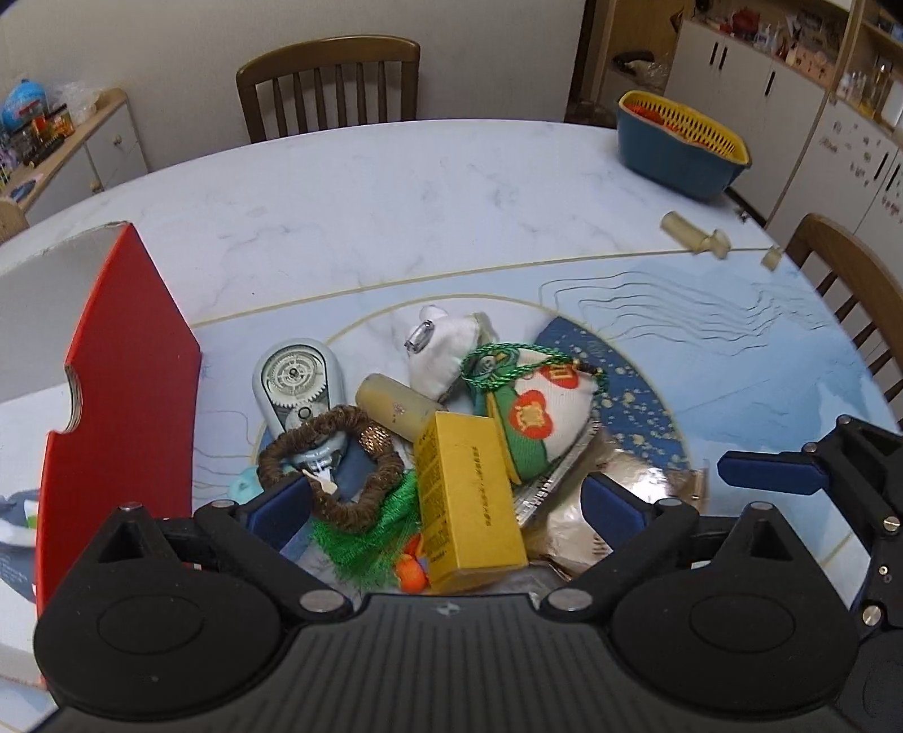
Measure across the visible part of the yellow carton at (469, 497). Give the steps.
True span: about 3.9 cm
Edges: (420, 507), (510, 489)
Apparent span = sqrt((510 - 420)^2 + (507 - 489)^2) = 92 px
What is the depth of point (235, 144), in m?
0.923
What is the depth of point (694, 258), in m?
0.333
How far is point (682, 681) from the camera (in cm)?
3.5
